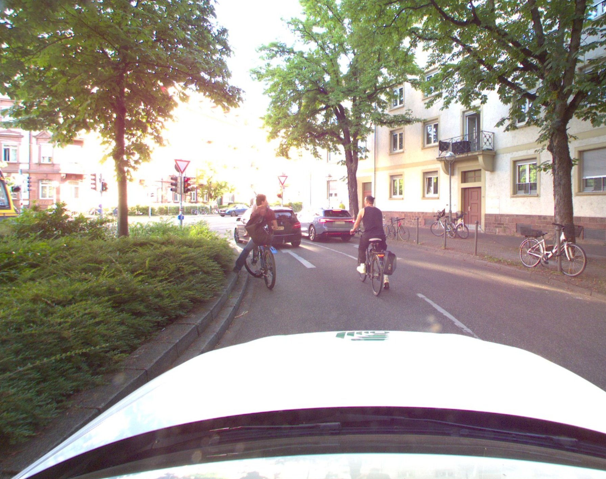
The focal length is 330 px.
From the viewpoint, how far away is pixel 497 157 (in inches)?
554

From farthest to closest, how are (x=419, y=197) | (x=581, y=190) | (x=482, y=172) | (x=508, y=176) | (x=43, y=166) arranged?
(x=43, y=166)
(x=419, y=197)
(x=482, y=172)
(x=508, y=176)
(x=581, y=190)

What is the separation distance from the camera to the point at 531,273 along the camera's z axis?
674 centimetres

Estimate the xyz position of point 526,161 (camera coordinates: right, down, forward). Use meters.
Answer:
(9.78, -3.31, 12.72)

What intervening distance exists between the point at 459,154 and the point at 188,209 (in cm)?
3933

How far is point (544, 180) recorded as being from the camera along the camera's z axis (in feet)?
38.9

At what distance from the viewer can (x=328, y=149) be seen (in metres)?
22.0

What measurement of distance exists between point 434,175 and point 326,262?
12318 mm

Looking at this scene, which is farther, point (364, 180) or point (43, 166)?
point (43, 166)

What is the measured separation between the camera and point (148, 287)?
409 centimetres

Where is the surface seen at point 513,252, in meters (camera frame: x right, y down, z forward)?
(6.42, 0.44, 9.19)

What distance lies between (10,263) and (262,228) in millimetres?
3439

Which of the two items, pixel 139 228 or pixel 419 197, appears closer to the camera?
pixel 139 228

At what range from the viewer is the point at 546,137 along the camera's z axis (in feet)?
27.5

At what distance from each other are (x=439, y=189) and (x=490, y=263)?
10802mm

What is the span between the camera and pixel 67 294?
134 inches

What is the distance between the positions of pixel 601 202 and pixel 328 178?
16.4 m

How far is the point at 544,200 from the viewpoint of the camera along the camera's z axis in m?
11.9

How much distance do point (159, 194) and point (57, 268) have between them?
47.0 meters

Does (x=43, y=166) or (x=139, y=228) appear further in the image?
(x=43, y=166)

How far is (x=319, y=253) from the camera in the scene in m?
11.0

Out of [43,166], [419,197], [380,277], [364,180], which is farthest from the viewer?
[43,166]

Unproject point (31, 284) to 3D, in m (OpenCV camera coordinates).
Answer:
(-2.84, 0.44, 4.16)
